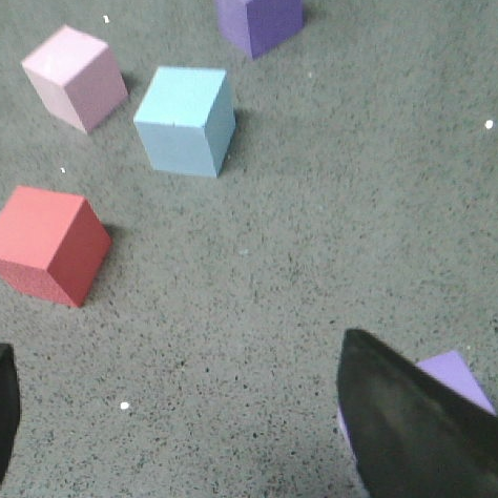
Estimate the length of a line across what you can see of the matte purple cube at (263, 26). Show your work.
True size ≈ 8.1 cm
Opposite edges: (219, 26), (303, 26)
Size in pixels = 303 − 219 = 84 px
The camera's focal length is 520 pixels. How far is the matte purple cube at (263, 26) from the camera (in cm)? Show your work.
Distance = focal length × true size / size in pixels = 520 × 8.1 / 84 = 50.1 cm
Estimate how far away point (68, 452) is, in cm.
33.6
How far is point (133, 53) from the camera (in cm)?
55.0
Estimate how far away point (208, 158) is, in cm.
41.2
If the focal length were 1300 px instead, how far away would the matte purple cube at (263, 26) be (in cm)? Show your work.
Distance = focal length × true size / size in pixels = 1300 × 8.1 / 84 = 125.4 cm
